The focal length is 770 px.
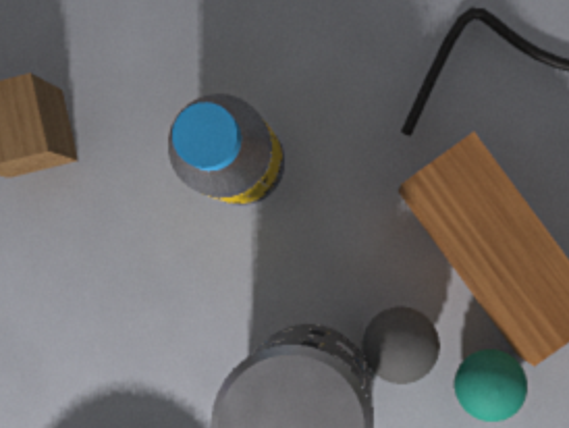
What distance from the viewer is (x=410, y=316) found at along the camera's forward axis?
0.413m

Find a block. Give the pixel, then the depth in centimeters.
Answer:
(501,250), 39.7 centimeters

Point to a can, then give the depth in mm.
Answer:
(295, 418), 341 mm

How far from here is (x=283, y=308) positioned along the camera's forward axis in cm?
45.4

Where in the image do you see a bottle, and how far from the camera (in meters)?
(225, 150), 0.355 meters

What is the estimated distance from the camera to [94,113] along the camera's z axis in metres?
0.473

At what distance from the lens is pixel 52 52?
1.566ft

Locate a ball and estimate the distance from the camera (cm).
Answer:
(401, 345), 40.4 cm
